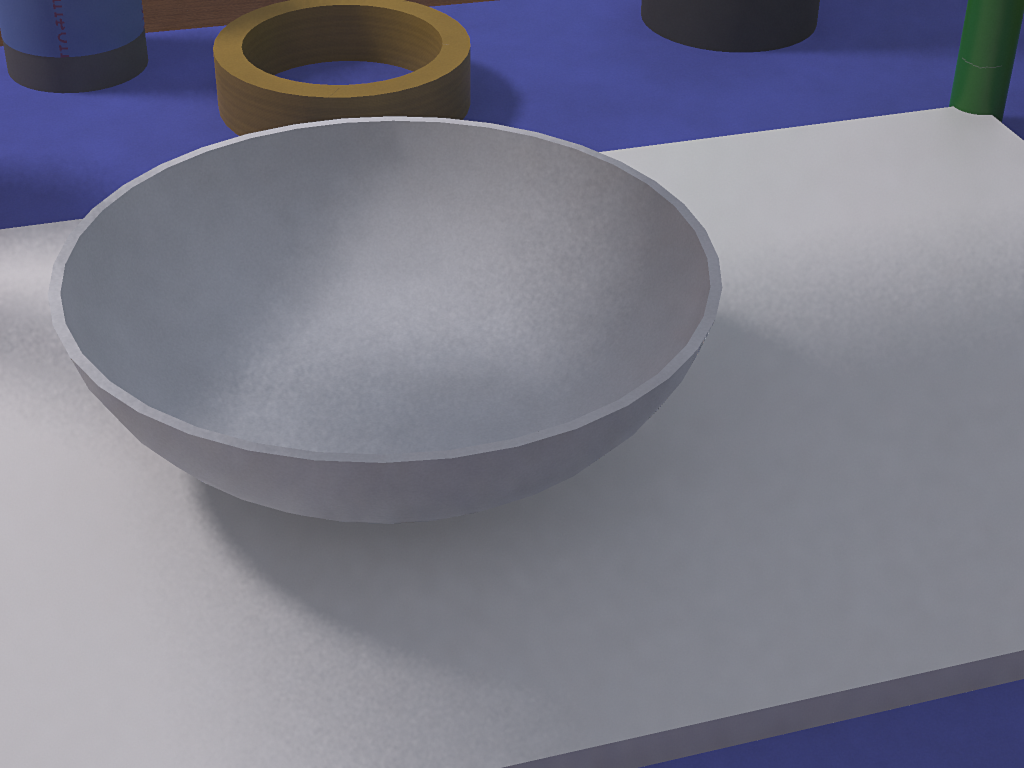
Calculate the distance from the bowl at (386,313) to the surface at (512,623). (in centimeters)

around 13.2 centimetres

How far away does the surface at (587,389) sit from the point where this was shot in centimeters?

around 45.2 centimetres

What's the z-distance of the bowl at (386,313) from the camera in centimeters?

around 49.0 centimetres

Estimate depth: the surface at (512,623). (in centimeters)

around 38.9 centimetres

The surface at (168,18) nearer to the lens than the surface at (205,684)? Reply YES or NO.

NO

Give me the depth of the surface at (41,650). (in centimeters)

around 37.9 centimetres

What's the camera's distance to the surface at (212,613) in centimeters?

around 39.0 centimetres

